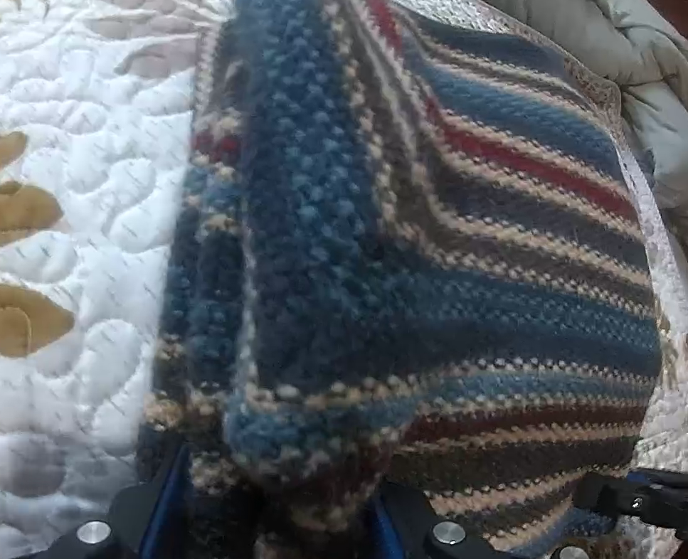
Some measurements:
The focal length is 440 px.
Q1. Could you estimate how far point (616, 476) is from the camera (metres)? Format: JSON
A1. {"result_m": 0.160}

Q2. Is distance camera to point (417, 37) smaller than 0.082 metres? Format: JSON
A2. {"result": false}

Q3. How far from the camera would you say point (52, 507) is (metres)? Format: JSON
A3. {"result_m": 0.086}

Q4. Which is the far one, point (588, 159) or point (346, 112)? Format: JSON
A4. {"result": "point (588, 159)"}

